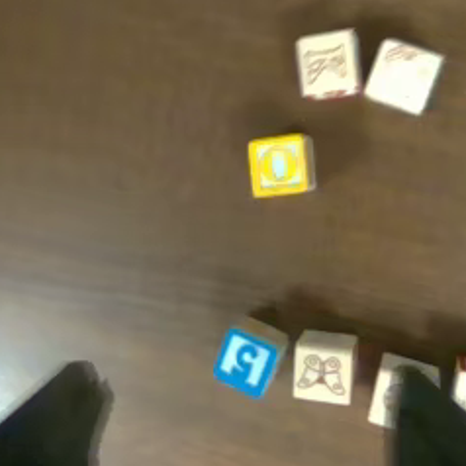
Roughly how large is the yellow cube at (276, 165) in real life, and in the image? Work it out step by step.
True span ~ 3.3 cm
Endpoints: (252, 169), (312, 161)
Apparent span = sqrt((312 - 252)**2 + (169 - 161)**2) = 61 px
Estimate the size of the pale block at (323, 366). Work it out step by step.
True span ~ 3.4 cm
Endpoints: (320, 400), (327, 334)
Apparent span = sqrt((327 - 320)**2 + (400 - 334)**2) = 66 px
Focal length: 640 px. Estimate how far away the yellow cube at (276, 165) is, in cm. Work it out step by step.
Depth = focal length * true span / apparent span = 640 * 3.3 / 61 = 34.6 cm
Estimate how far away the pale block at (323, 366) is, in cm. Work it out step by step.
Depth = focal length * true span / apparent span = 640 * 3.4 / 66 = 33.0 cm
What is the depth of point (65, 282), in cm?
41.3
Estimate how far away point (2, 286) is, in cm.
42.6
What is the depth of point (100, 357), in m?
0.404
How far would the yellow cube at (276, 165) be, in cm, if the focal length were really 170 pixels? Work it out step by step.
Depth = focal length * true span / apparent span = 170 * 3.3 / 61 = 9.2 cm
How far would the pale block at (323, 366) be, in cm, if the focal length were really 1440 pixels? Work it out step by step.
Depth = focal length * true span / apparent span = 1440 * 3.4 / 66 = 74.2 cm
